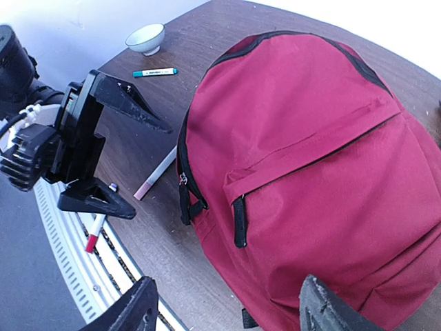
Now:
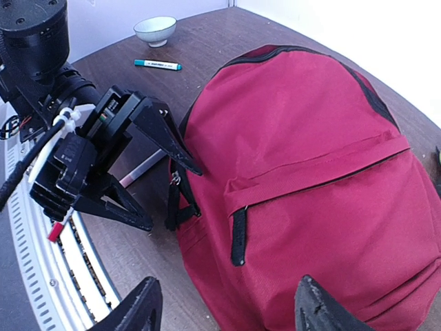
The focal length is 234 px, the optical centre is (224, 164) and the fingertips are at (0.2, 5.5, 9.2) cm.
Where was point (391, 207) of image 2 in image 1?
[383, 175]
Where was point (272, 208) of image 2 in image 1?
[266, 193]
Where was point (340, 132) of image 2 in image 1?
[330, 108]
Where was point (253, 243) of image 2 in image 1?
[252, 226]
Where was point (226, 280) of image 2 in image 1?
[236, 261]
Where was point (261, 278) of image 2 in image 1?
[262, 256]
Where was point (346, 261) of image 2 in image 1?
[341, 232]
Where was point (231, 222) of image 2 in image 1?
[232, 210]
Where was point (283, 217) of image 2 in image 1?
[277, 200]
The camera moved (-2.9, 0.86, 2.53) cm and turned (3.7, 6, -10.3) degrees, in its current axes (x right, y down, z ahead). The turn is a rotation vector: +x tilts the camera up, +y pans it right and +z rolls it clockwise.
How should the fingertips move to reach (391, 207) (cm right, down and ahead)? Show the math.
Match in image 1: (383, 175)
Lens distortion: too large to triangulate
Depth: about 18.4 cm
Right of the camera: about 16.2 cm
Down from the camera: about 4.2 cm
Offset = (right, down, depth) - fingertips = (16.2, 4.2, 18.4) - (0.2, 5.5, 9.2) = (16.0, -1.3, 9.2) cm
Would closing now pinch that exact spot? no
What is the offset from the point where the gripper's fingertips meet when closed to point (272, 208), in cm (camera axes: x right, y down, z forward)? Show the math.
Match in image 1: (266, 193)
Lens distortion: small
Corrected for the turn = (266, 193) rotated by (-3.7, -6, 10.3) degrees = (234, 213)
Shift in x = 234 - 272 = -38 px
Pixels from centre = 234 - 224 = 10 px
Depth = (focal length * move right - pixels from centre * move ahead) / shift = (234 * (-2.9) - 10 * 2.53) / (-38) = (-678.6 - 25.3) / (-38) = -703.9 / (-38) = 18.5 cm
Right of the camera: about 3.9 cm
Down from the camera: about 3.6 cm
Offset = (right, down, depth) - fingertips = (3.9, 3.6, 18.5) - (0.2, 5.5, 9.2) = (3.7, -1.9, 9.3) cm
Would closing now pinch that exact spot? no
